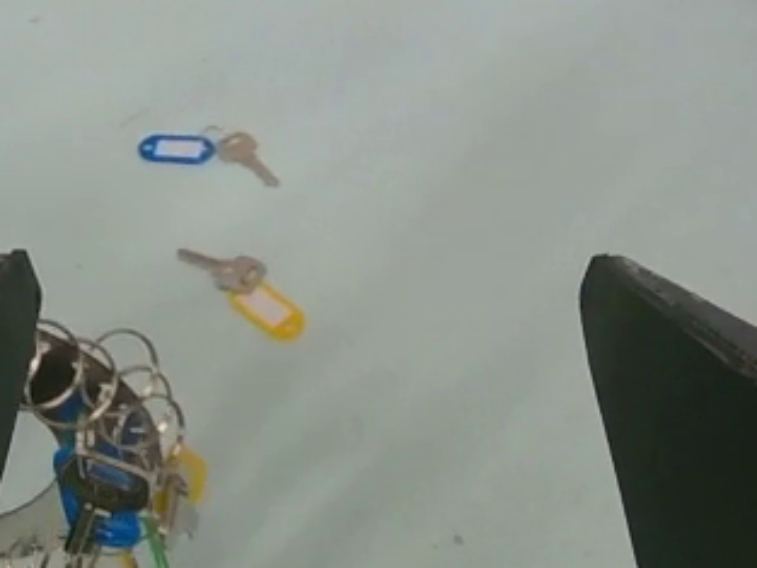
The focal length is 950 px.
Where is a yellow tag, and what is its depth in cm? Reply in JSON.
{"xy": [264, 308], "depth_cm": 51.7}
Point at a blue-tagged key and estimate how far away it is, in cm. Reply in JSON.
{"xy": [168, 146], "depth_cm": 60.3}
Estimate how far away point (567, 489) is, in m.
0.441
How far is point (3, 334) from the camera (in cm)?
13.4
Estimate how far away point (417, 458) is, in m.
0.454
